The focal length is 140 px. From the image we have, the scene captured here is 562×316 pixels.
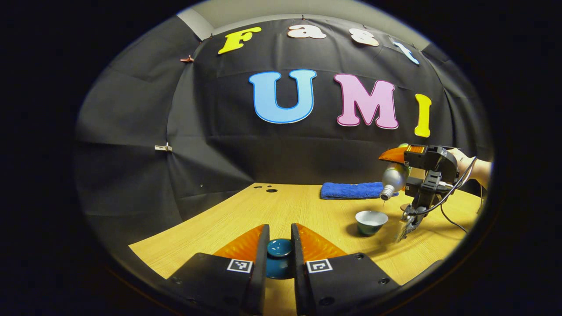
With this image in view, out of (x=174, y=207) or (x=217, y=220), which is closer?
(x=217, y=220)

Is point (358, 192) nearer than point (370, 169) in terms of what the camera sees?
Yes

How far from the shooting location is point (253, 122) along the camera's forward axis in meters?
0.687

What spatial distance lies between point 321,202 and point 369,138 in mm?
442

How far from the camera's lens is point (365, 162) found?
0.654 meters

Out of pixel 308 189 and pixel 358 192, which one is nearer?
pixel 358 192

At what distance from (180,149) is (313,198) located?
70.0 cm

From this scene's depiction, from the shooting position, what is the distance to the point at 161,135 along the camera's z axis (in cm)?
49.4

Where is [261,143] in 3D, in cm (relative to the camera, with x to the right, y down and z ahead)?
(-9.9, -10.6, 71.9)

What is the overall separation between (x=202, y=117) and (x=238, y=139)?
265mm

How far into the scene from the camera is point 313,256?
6.7 centimetres

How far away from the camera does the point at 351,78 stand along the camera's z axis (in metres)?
0.538

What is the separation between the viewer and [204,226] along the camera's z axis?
0.288m

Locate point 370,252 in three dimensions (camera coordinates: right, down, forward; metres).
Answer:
(0.176, 0.202, 0.174)

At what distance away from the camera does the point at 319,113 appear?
0.627 m

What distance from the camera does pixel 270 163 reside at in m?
0.750

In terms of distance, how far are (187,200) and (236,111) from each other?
601 millimetres

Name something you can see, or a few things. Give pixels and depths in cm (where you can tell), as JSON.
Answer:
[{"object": "frosted water bottle", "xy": [392, 179]}, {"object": "folded blue towel", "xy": [351, 190], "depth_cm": 54.5}, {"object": "open teacup", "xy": [371, 221]}, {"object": "dark teal teacup lid", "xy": [279, 249]}, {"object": "wooden table", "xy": [307, 210], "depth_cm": 44.0}]
